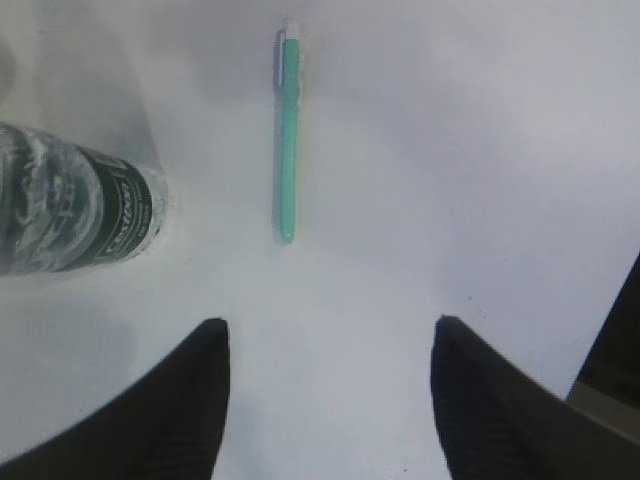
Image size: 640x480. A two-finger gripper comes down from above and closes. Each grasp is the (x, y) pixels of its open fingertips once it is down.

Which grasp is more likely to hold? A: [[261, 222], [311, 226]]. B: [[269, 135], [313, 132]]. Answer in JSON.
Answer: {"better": "B", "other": "off_balance"}

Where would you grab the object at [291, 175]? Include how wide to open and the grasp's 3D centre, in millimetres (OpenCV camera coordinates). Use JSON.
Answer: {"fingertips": [[265, 134], [316, 135]], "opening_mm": 30, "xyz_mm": [-18, -53, 293]}

